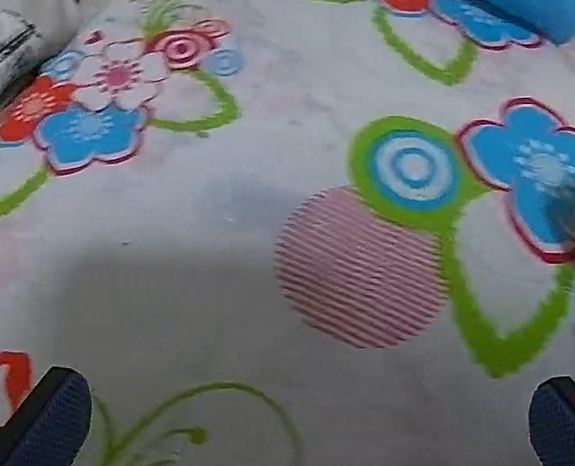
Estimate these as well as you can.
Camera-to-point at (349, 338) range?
15.8 centimetres
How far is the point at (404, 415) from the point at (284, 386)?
3.6 centimetres
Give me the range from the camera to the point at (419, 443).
14.2 centimetres
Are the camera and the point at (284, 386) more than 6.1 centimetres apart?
yes
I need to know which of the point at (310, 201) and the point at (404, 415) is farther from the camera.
the point at (310, 201)
